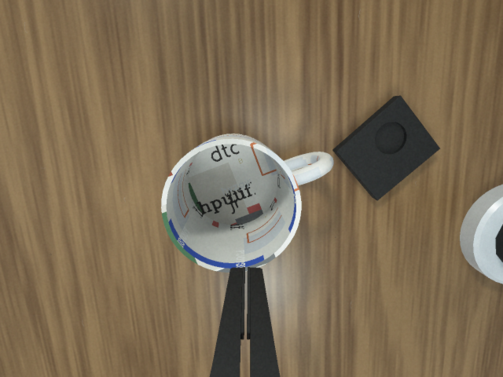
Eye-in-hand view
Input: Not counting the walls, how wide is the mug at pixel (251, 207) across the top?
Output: 3.1 in
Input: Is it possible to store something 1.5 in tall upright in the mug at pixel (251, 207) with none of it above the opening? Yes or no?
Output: yes
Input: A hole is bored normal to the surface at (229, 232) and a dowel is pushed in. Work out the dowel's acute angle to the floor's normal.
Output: 88°
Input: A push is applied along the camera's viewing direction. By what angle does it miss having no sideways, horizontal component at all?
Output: 14°
